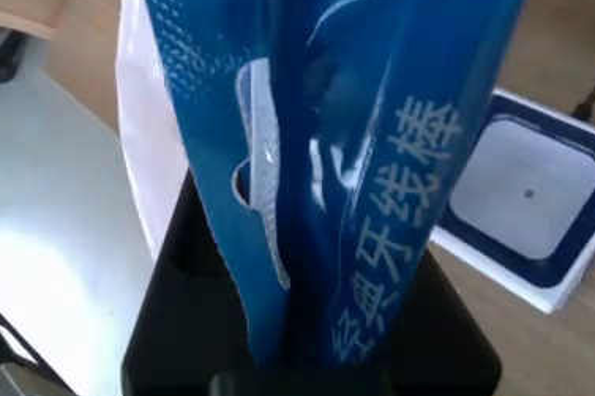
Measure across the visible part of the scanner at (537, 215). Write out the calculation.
Real span ~ 10.0 cm
Edge pixels: (507, 287), (579, 120)
Span in pixels = sqrt((579 - 507)**2 + (287 - 120)**2) = 182 px
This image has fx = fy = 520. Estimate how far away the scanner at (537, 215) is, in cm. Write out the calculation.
Distance from the camera = focal length * real span / span in pixels = 520 * 10.0 / 182 = 28.6 cm
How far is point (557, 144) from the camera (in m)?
0.281
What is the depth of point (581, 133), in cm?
27.6
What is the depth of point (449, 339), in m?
0.074
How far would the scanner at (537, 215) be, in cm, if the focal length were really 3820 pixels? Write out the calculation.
Distance from the camera = focal length * real span / span in pixels = 3820 * 10.0 / 182 = 209.9 cm
